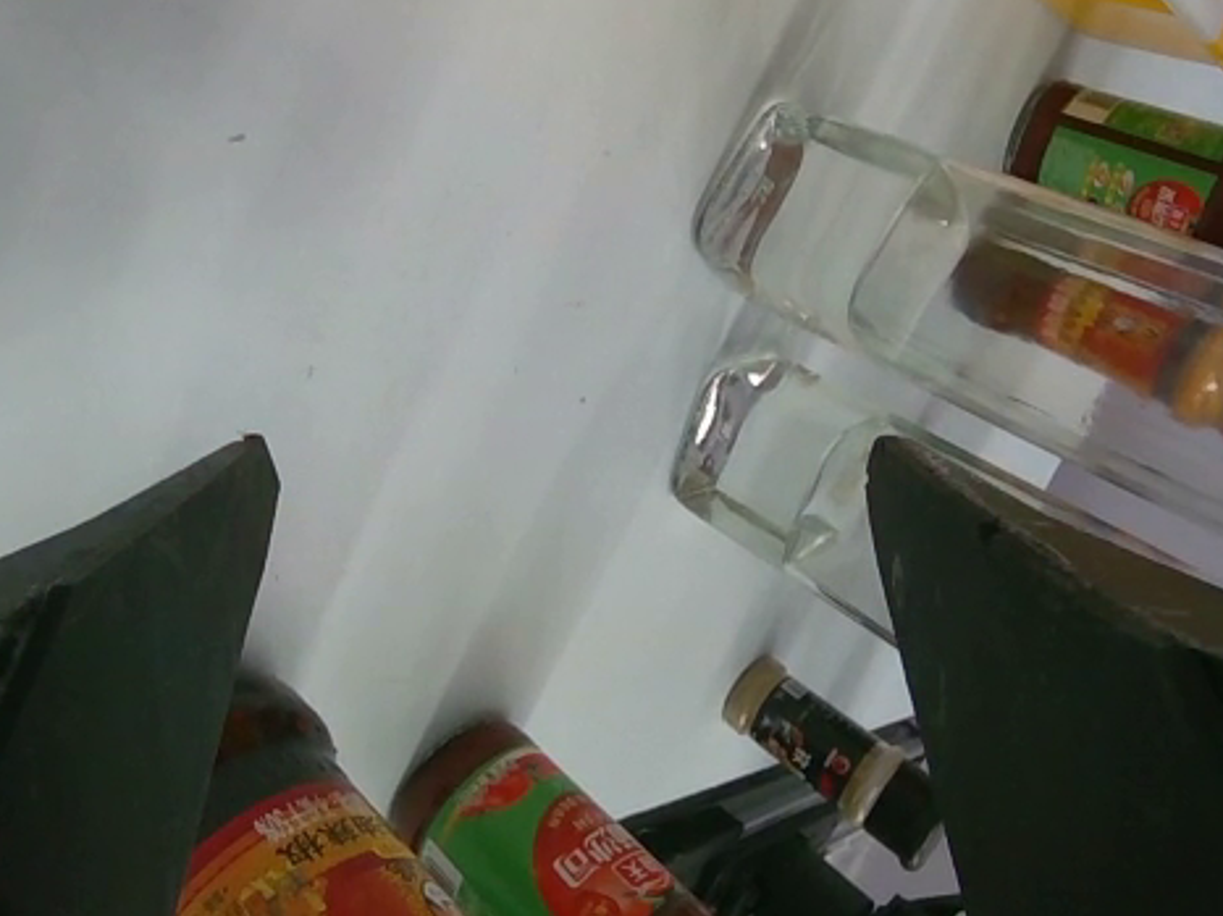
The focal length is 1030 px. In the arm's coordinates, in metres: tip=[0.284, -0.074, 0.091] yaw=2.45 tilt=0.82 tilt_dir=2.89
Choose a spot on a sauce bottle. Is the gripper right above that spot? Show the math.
Sauce bottle: pixel (544, 870)
Going straight down, the gripper lands at: (267, 269)
Offset right in the image ≈ 0.027 m
Offset up in the image ≈ -0.187 m
Image right, in the arm's axes = (cos(yaw), sin(yaw)) = (cos(2.45), sin(2.45)) = (-0.770, 0.638)
Image up, in the arm's axes = (-sin(yaw), cos(yaw)) = (-0.638, -0.770)
Move = offset right × image right + offset up × image up = 0.027 × (-0.770, 0.638) + (-0.187) × (-0.638, -0.770) = (0.099, 0.161) m
New position = tip + move = (0.284, -0.074) + (0.099, 0.161) = (0.383, 0.087) m
Distance to move = √(0.099² + 0.161²) = 0.189 m
Lined up (within 0.02 m)? 0.189 ≥ 0.02, so no
